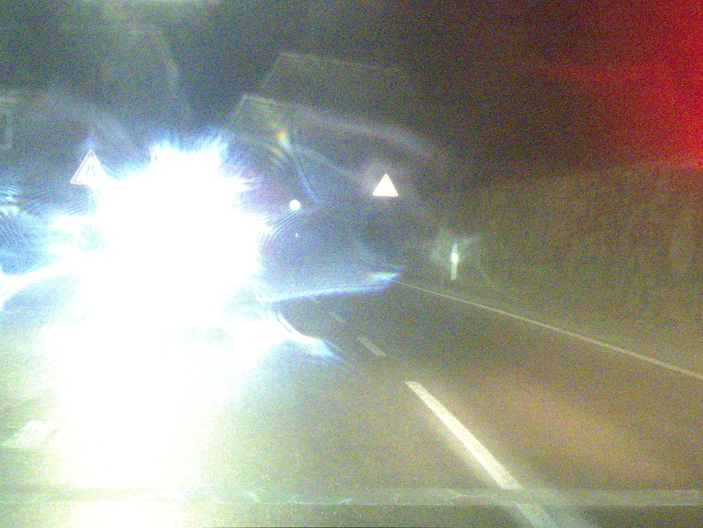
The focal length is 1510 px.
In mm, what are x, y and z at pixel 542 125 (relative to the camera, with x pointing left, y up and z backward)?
(-5839, 4215, -46132)

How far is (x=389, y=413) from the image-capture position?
12562mm

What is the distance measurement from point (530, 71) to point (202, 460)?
34.4 metres

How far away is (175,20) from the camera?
1243 inches

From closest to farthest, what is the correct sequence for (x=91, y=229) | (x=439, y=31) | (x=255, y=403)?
(x=255, y=403)
(x=91, y=229)
(x=439, y=31)

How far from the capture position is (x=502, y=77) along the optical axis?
4819 cm

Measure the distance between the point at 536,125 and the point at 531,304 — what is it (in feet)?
64.3

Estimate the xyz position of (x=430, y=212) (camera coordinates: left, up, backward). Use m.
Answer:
(-2.64, 1.71, -50.35)

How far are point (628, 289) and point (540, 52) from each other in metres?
22.2

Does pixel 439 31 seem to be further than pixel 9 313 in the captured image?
Yes

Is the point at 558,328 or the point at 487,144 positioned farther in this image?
the point at 487,144

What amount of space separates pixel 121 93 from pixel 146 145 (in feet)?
3.95

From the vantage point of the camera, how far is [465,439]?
1112 centimetres

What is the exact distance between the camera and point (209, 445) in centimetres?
1055

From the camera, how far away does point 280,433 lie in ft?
37.2

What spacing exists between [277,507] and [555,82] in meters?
39.5

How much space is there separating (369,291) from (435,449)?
40153 millimetres

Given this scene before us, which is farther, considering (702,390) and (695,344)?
(695,344)

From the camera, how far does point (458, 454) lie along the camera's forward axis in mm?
10343

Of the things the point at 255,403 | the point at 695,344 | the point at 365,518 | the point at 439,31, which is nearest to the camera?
the point at 365,518

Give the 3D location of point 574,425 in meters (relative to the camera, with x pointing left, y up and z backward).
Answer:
(-1.75, -1.25, -11.85)

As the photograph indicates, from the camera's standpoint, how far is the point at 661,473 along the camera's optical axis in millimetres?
9624

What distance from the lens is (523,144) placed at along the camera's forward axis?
50205 millimetres
